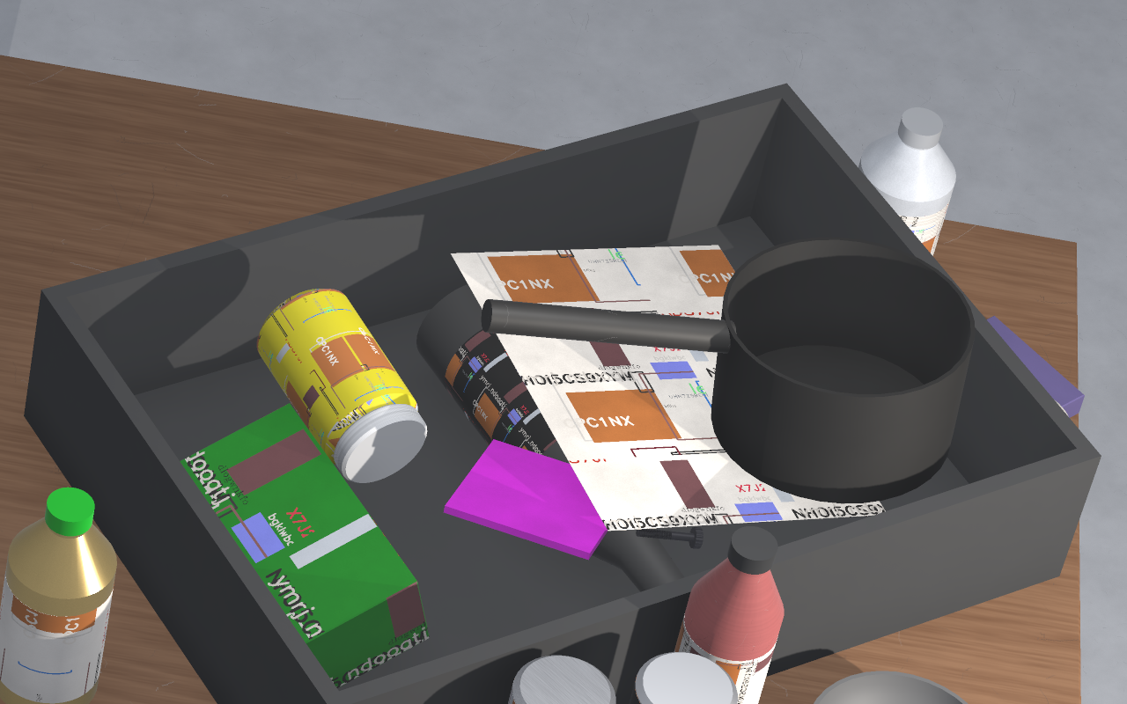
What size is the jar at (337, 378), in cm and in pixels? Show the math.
True span ≈ 13.6 cm
Edges: (285, 300), (398, 470)
Span in the image = √((398 − 285)² + (470 − 300)²) = 204 px
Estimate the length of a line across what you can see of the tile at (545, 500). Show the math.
True span ≈ 9.4 cm
Edges: (467, 475), (600, 519)
Span in the image = √((600 − 467)² + (519 − 475)²) = 140 px
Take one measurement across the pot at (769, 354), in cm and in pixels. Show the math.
True span ≈ 29.1 cm
Edges: (539, 303), (960, 397)
Span in the image = √((960 − 539)² + (397 − 303)²) = 431 px
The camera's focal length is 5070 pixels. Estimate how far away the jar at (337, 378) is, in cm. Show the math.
Distance = focal length × true span ÷ span in the image = 5070 × 13.6 ÷ 204 = 338.0 cm
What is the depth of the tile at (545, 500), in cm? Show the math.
Distance = focal length × true span ÷ span in the image = 5070 × 9.4 ÷ 140 = 340.4 cm
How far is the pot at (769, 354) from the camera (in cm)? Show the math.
Distance = focal length × true span ÷ span in the image = 5070 × 29.1 ÷ 431 = 342.3 cm
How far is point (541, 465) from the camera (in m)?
3.383
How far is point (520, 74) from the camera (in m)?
4.999
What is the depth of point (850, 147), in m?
5.005
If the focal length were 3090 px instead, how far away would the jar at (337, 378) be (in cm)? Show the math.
Distance = focal length × true span ÷ span in the image = 3090 × 13.6 ÷ 204 = 206.0 cm
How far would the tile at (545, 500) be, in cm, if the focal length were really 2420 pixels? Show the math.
Distance = focal length × true span ÷ span in the image = 2420 × 9.4 ÷ 140 = 162.5 cm
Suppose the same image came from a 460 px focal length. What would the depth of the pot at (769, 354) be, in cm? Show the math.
Distance = focal length × true span ÷ span in the image = 460 × 29.1 ÷ 431 = 31.1 cm
